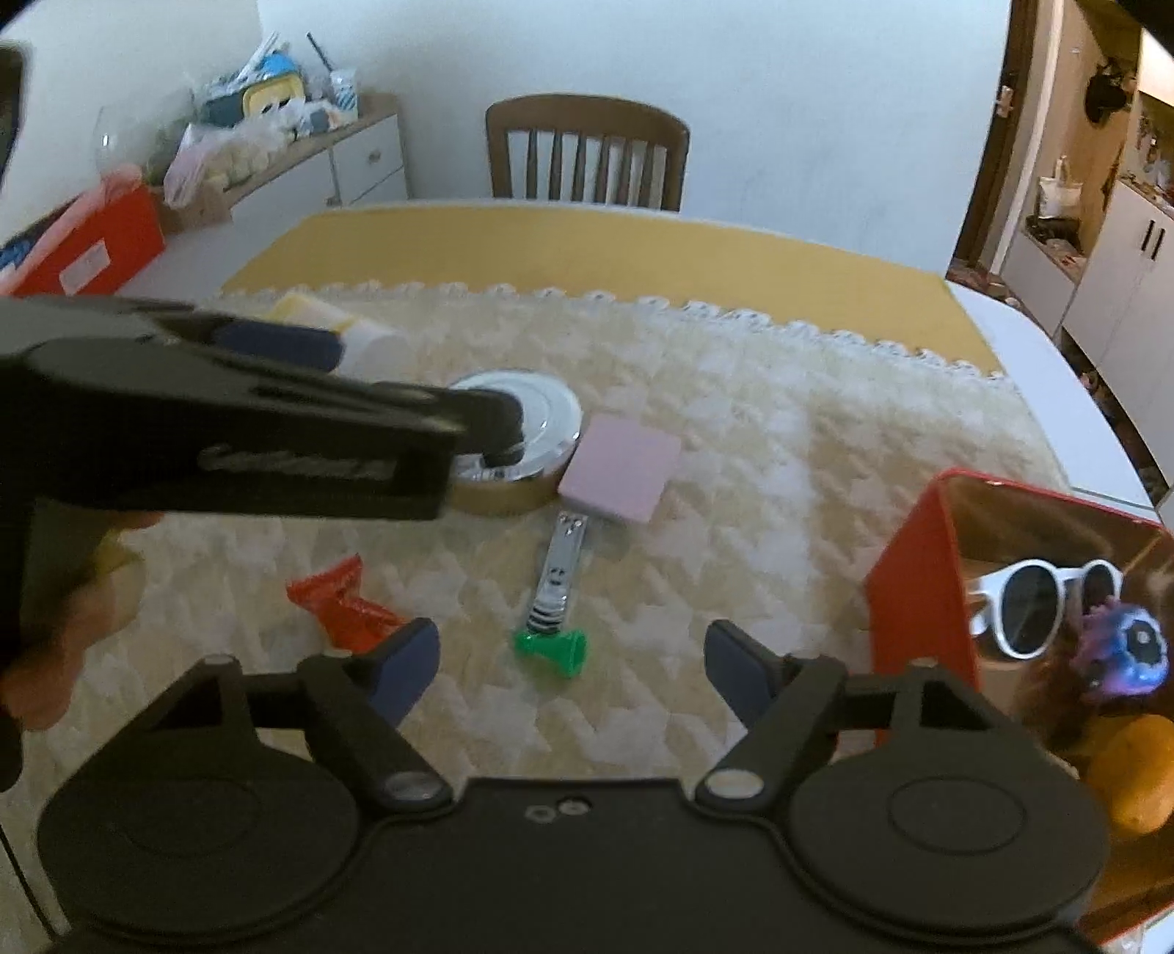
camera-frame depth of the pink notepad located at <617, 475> Approx. 22.8 centimetres
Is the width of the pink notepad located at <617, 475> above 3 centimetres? Yes
